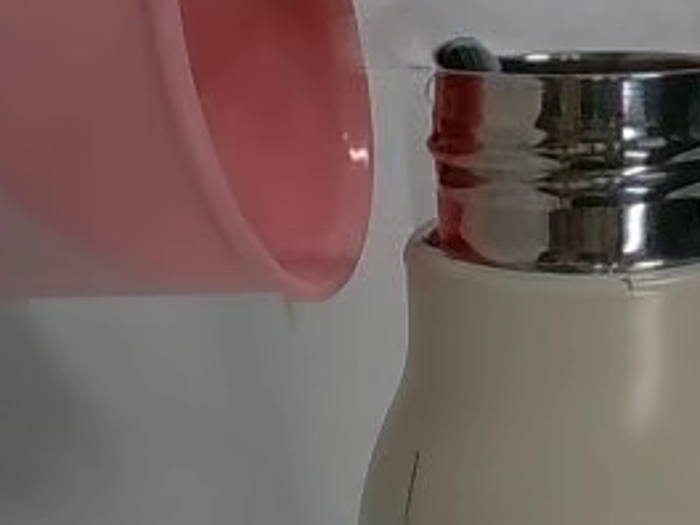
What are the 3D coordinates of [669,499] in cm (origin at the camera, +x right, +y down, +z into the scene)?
(4.0, 3.0, 12.7)

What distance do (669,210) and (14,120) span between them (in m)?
0.08

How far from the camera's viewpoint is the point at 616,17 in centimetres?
56.1

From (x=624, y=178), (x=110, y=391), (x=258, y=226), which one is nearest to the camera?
(x=624, y=178)

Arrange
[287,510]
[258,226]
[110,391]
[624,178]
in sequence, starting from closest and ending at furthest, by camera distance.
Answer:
[624,178] → [258,226] → [110,391] → [287,510]

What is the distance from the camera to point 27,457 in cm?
22.4

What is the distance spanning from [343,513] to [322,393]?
44 millimetres

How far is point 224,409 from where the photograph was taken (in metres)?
0.30

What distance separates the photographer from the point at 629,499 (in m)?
0.13

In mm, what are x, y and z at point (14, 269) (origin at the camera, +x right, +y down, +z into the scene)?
(-44, 1, 152)

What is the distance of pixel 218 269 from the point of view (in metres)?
0.14

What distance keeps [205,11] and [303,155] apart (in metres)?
0.03

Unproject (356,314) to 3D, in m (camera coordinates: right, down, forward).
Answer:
(0.003, 0.021, 0.418)

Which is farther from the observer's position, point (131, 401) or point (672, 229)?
point (131, 401)

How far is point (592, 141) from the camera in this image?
123 millimetres

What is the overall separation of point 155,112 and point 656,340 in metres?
0.06

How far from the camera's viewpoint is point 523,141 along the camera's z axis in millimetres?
126

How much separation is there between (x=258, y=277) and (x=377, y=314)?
1.002 feet

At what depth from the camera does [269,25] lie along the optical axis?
0.586ft

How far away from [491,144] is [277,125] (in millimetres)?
60

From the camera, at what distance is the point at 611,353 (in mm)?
125

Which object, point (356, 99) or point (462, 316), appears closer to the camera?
point (462, 316)
